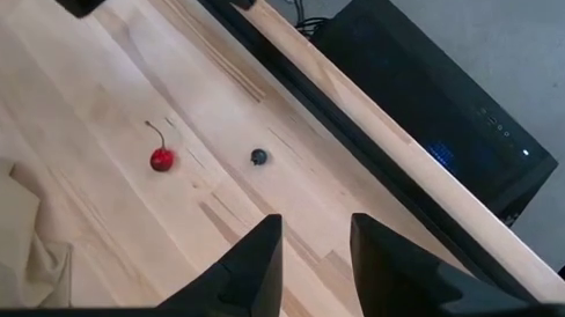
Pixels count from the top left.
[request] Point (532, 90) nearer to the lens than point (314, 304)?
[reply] No
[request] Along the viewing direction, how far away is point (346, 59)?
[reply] 0.715 m
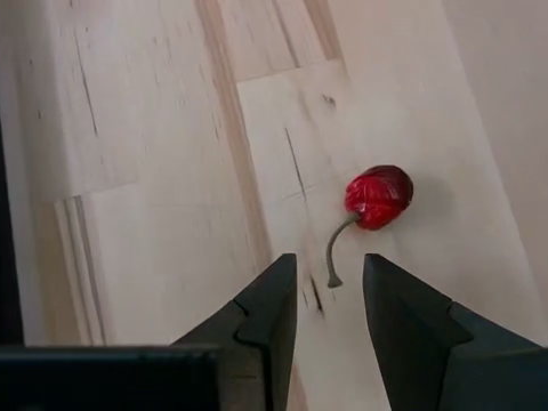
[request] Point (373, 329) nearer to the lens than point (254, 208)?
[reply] Yes
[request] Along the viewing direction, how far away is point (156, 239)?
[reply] 0.140 m
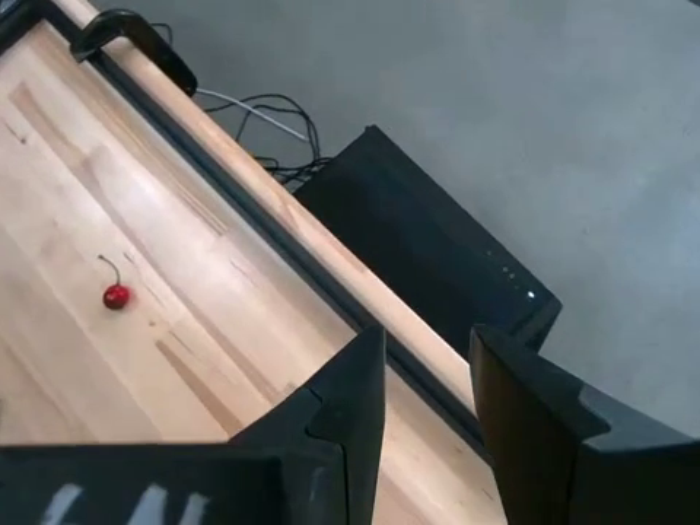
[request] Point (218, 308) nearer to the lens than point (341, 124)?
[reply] Yes
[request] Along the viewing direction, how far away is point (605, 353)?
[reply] 1.138 m
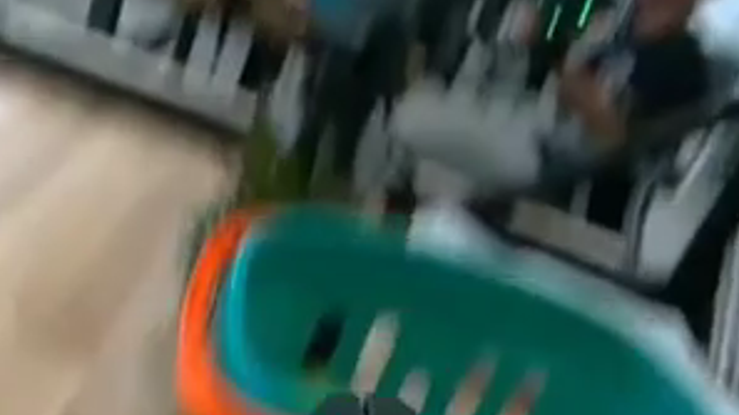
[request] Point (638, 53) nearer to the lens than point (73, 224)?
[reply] No
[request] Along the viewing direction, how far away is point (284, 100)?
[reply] 0.785 m
